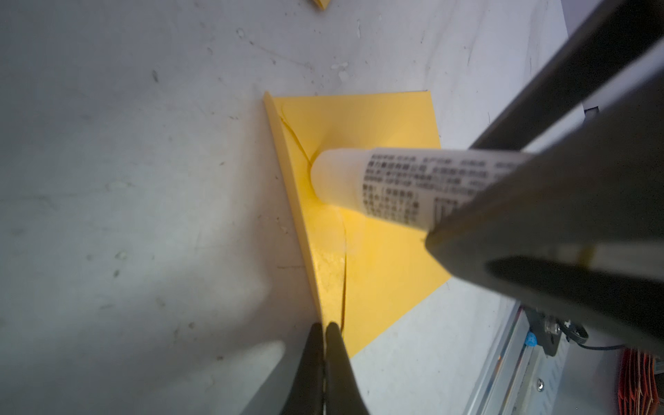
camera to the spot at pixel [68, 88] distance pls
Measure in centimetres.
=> 6.2 centimetres
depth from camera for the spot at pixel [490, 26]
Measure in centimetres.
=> 20.1 centimetres
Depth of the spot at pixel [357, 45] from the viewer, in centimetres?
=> 11.7 centimetres
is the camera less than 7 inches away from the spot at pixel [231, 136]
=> yes
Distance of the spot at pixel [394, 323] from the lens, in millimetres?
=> 124 millimetres
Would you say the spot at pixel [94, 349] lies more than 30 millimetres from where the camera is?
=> yes
